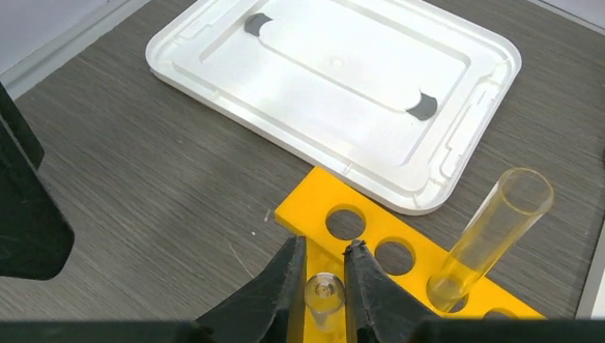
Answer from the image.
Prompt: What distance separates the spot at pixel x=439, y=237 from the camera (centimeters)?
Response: 33.2

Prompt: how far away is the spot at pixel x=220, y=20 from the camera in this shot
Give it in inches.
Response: 17.5

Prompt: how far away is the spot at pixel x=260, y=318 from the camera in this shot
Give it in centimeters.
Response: 8.0

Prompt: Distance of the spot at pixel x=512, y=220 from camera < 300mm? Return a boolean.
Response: True

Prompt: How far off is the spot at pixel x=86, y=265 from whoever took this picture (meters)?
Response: 0.322

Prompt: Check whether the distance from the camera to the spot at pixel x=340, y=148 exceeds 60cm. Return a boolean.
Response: False

